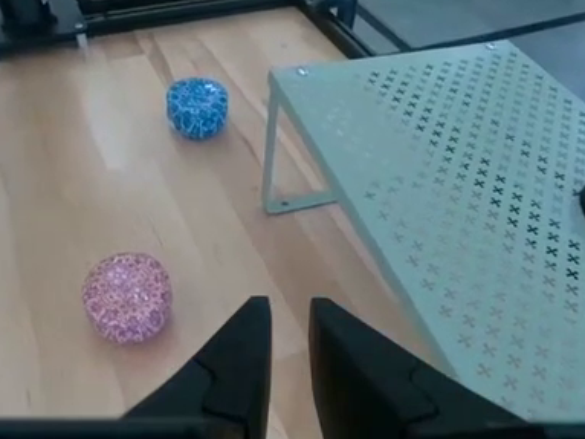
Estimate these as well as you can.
I want to know how far pixel x=397, y=146 is from the camera. Report lengths in cm. -> 32.6 cm
Which of pixel x=287, y=181 and pixel x=448, y=127 is the camera farther from? -> pixel x=287, y=181
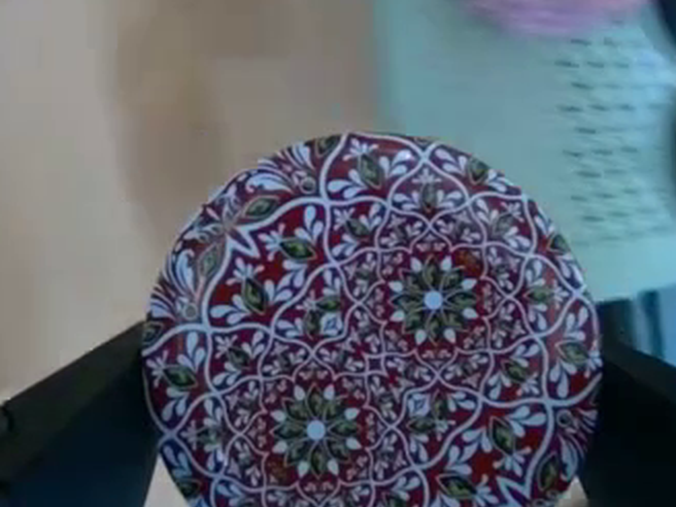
I want to know how far pixel x=15, y=5 is from the camera. Report lengths in cm. -> 26.7 cm
Which of pixel x=60, y=69 and pixel x=3, y=437 is the camera farther from? -> pixel x=60, y=69
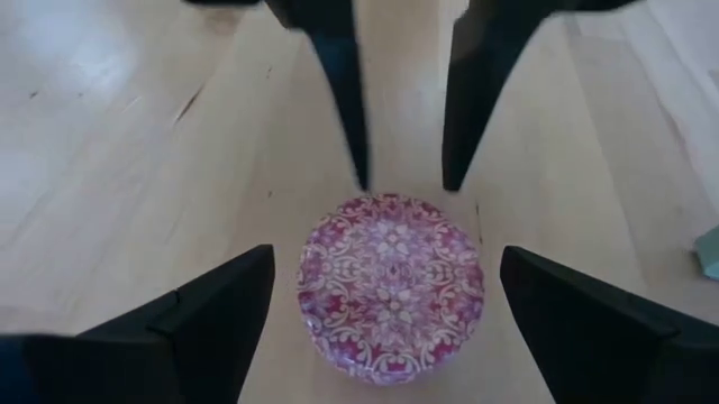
I want to know how far pixel x=262, y=75 is from the camera. Report lengths in cm. -> 22.8 cm
Which of pixel x=707, y=216 and pixel x=665, y=348 is the camera farther from? -> pixel x=707, y=216
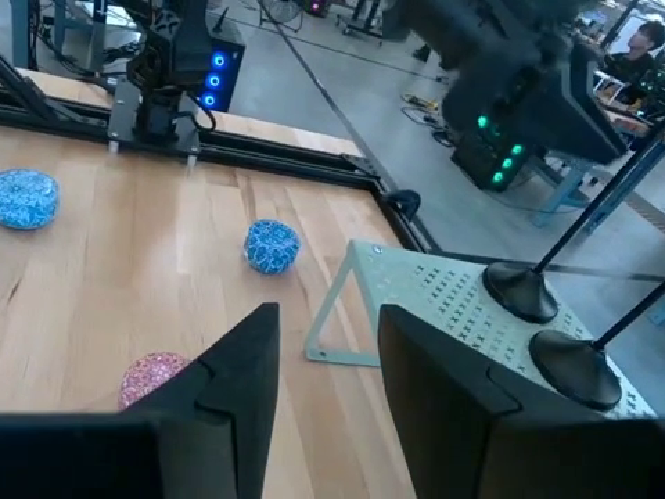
I want to know how far pixel x=359, y=326 is from the camera. Report lengths in cm. -> 51.0 cm
Which of pixel x=86, y=53 and pixel x=79, y=149 is the camera farther from? -> pixel x=86, y=53
